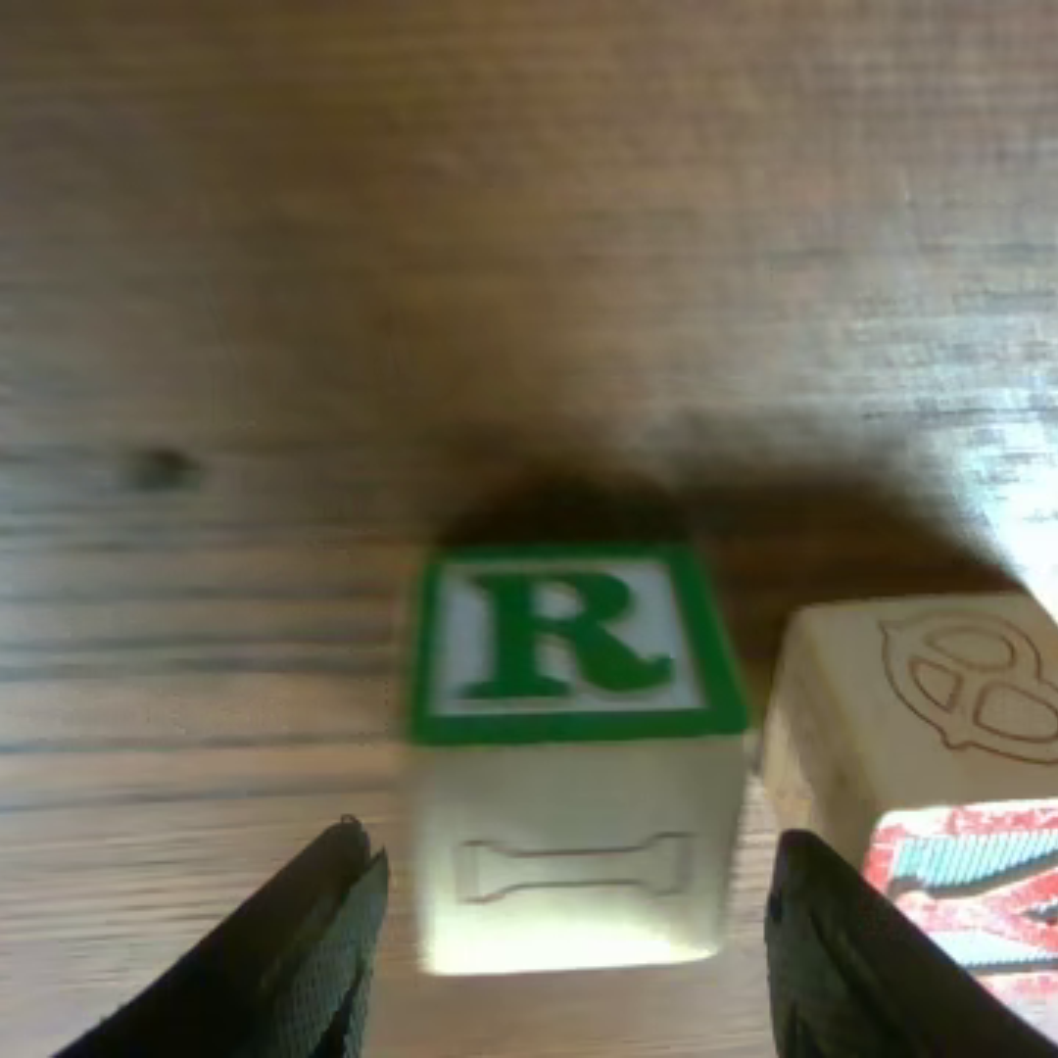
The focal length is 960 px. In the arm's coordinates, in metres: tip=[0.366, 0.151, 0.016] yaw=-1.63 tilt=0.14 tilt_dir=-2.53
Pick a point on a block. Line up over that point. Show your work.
Block: at (580, 700)
Where the gripper would land: (565, 876)
Offset right in the picture ≈ 0.000 m
Offset up in the picture ≈ 0.026 m
Picture right, in the arm's axes = (cos(yaw), sin(yaw)) = (cos(-1.63), sin(-1.63)) = (-0.059, -0.998)
Picture up, in the arm's axes = (-sin(yaw), cos(yaw)) = (0.998, -0.059)
Move = offset right × picture right + offset up × picture up = 0.000 × (-0.059, -0.998) + 0.026 × (0.998, -0.059) = (0.026, -0.002) m
Target = tip + move = (0.366, 0.151) + (0.026, -0.002) = (0.392, 0.149) m
Distance to move = √(0.026² + (-0.002)²) = 0.026 m
Already lined up (within 0.02 m)? 0.026 ≥ 0.02, so no
